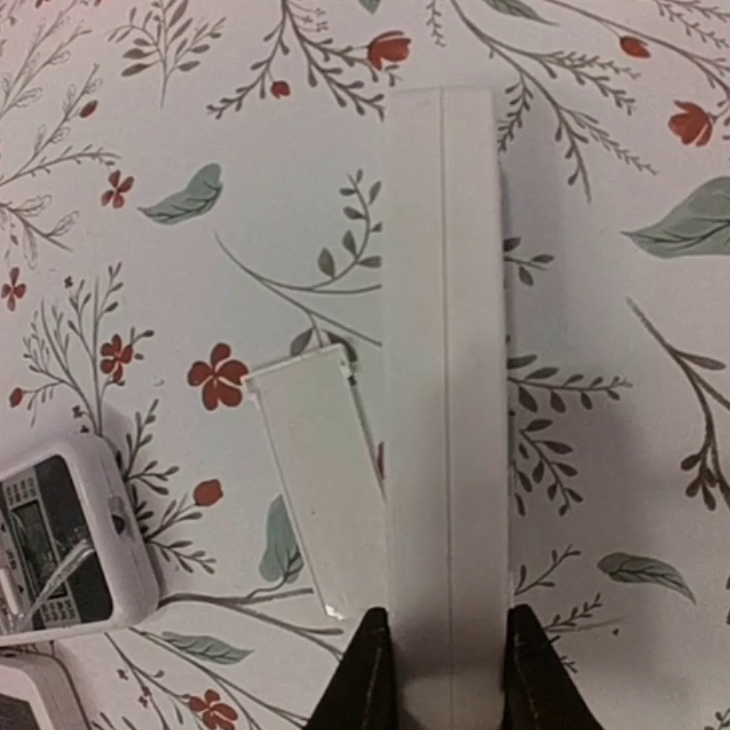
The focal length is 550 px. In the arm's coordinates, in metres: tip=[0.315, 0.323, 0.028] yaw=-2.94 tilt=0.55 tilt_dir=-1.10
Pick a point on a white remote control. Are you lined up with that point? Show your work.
White remote control: pixel (2, 535)
Spot straight below the gripper: (463, 591)
Gap right in the image ≈ -0.133 m
Gap up in the image ≈ 0.004 m
Image right, in the arm's axes = (cos(yaw), sin(yaw)) = (cos(-2.94), sin(-2.94)) = (-0.980, -0.200)
Image up, in the arm's axes = (-sin(yaw), cos(yaw)) = (0.200, -0.980)
Move = gap right · image right + gap up · image up = -0.133 · (-0.980, -0.200) + 0.004 · (0.200, -0.980) = (0.131, 0.023) m
Target = tip + move = (0.315, 0.323) + (0.131, 0.023) = (0.446, 0.346) m
Length of the move = √(0.131² + 0.023²) = 0.133 m
Lined up (within 0.02 m)? 0.133 ≥ 0.02, so no
